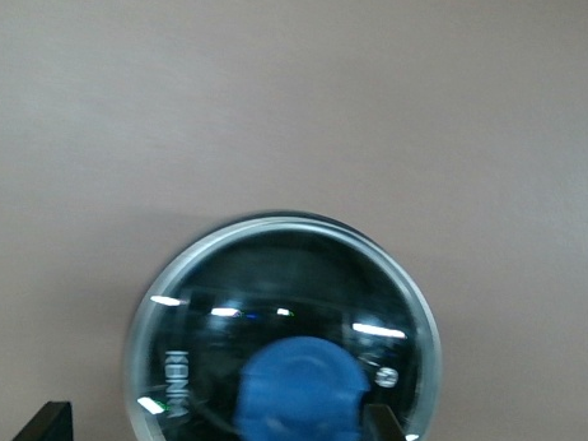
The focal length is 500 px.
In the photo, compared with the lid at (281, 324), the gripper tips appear lower.
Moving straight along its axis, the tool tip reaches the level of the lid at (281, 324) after 115 mm.
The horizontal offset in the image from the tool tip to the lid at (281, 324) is 28 mm right.
